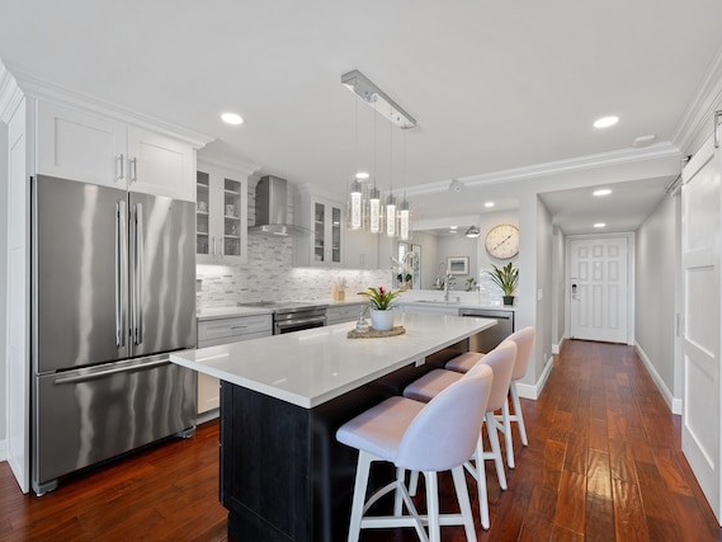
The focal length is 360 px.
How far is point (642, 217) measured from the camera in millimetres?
5284

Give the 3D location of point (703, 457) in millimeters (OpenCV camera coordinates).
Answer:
(2040, 1110, 2146)

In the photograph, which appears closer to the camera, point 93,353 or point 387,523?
point 387,523

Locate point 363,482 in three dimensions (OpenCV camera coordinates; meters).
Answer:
(0.01, 0.88, 1.48)

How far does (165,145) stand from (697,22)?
3203mm

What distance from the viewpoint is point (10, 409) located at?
7.85 ft

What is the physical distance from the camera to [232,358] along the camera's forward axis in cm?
171

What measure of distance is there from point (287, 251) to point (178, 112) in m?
2.32

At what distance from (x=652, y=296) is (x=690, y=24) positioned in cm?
409

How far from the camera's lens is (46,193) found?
6.96 ft

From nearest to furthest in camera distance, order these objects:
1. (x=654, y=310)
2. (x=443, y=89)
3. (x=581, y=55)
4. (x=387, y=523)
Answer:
(x=387, y=523) → (x=581, y=55) → (x=443, y=89) → (x=654, y=310)

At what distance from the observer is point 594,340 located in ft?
23.0

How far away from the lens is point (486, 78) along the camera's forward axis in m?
2.08

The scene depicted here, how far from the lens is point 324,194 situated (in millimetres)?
4716

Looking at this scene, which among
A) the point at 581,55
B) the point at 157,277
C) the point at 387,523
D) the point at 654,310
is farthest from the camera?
the point at 654,310

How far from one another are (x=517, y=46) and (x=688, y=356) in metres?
2.29

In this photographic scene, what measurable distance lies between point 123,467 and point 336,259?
3247 millimetres

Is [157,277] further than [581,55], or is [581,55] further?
[157,277]

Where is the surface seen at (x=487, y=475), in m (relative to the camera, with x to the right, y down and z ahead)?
(0.82, 1.32, 2.33)

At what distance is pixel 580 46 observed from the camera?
1787 mm

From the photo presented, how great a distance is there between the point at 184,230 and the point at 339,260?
8.18ft

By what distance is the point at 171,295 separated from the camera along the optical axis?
269 centimetres
